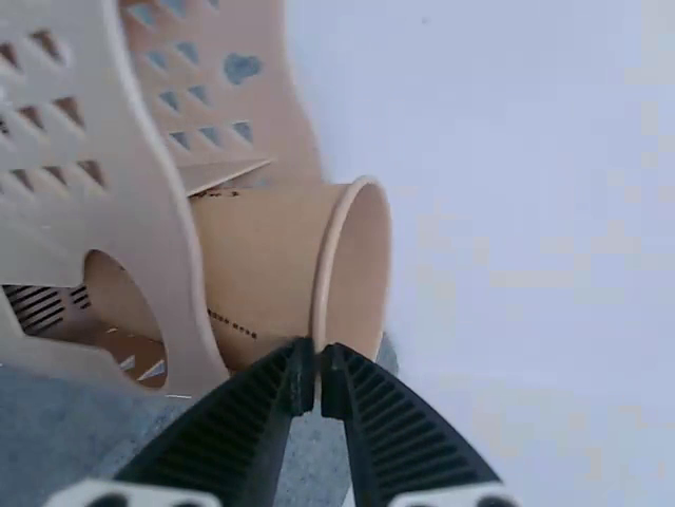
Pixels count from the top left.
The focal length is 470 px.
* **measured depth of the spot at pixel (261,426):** 9.3cm.
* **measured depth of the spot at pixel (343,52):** 39.5cm.
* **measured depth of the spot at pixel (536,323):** 48.4cm.
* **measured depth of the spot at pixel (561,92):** 36.0cm.
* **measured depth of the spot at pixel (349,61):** 40.0cm.
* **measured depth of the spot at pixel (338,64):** 40.5cm.
